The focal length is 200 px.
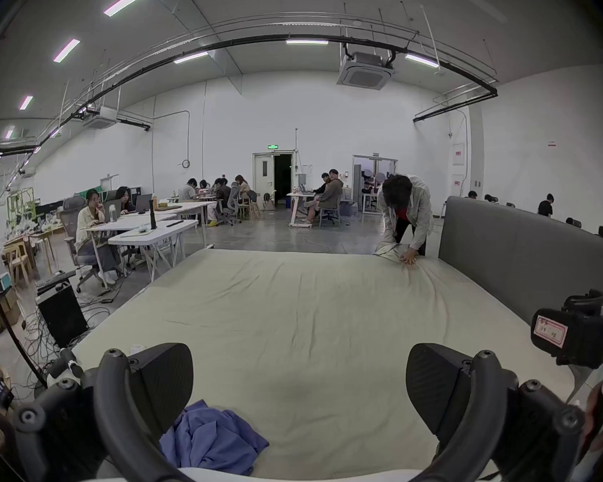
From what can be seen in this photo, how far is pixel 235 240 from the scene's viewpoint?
12.026 feet

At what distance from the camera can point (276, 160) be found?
699.9cm

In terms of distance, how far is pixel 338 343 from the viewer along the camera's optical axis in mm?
634

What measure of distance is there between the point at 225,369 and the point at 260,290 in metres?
0.490

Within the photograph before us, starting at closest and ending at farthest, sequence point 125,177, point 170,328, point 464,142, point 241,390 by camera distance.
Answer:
point 241,390 < point 170,328 < point 464,142 < point 125,177

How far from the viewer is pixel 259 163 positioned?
269.23 inches

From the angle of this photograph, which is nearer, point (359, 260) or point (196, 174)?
point (359, 260)

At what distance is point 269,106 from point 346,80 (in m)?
3.759

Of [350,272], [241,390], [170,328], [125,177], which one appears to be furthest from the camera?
[125,177]

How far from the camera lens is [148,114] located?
6108 millimetres

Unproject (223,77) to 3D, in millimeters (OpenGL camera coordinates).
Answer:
(-2917, 6267, -5802)

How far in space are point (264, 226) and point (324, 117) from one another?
454.7 centimetres

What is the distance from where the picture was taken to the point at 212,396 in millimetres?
401

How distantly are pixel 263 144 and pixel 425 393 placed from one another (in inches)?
295.69

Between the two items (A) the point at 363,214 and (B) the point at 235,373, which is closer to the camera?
(B) the point at 235,373

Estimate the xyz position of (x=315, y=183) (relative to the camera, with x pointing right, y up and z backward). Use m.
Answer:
(0.505, 2.006, -6.973)

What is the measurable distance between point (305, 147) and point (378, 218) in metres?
3.441

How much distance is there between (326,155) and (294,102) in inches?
89.68

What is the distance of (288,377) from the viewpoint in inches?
19.46

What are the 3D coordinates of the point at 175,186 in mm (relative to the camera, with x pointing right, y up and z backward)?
(-5000, 2194, -7007)

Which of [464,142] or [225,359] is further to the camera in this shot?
[464,142]

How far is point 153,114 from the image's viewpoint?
614.1cm

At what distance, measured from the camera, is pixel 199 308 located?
0.788 m
